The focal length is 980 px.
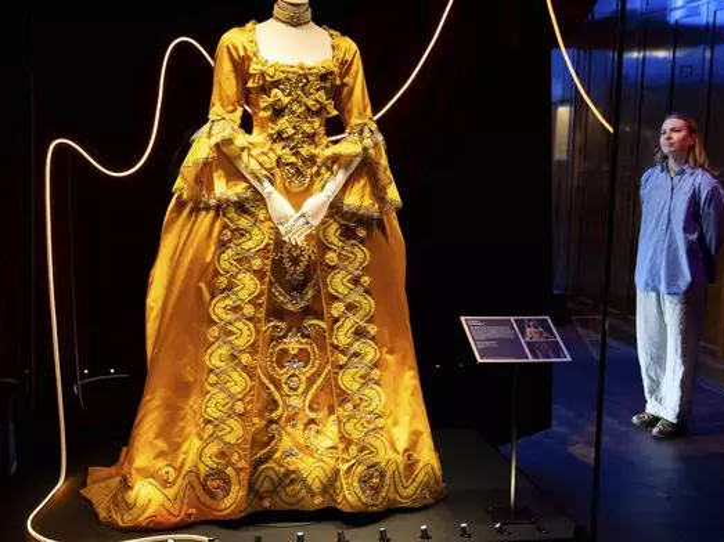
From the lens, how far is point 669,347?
4.04 metres

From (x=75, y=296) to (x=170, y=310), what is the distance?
2.41ft

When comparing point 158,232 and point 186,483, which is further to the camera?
point 158,232

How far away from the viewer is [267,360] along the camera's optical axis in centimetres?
300

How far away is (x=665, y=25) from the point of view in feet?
15.2

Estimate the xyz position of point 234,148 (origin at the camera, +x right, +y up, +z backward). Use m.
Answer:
(-0.37, 0.35, -2.84)

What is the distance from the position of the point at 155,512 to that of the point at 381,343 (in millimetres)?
825

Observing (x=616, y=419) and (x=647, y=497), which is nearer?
(x=647, y=497)

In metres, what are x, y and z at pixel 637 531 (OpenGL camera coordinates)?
(0.87, -0.83, -3.09)

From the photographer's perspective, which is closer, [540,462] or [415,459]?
[415,459]

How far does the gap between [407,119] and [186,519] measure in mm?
1637

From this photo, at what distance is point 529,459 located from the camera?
3667 millimetres

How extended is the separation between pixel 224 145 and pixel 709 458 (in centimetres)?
228

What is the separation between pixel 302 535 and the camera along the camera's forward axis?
2740mm

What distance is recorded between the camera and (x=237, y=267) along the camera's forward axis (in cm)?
292

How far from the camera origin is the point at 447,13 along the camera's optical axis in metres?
3.51

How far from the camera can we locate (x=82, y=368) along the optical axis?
140 inches

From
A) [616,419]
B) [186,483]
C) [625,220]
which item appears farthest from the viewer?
[625,220]

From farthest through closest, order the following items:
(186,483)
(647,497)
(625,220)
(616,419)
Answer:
(625,220)
(616,419)
(647,497)
(186,483)

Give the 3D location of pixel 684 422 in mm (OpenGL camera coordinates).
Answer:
(1341, -630, -4053)

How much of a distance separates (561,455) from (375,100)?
150cm

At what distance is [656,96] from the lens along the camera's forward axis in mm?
4854

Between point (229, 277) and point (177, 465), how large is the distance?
1.86 ft
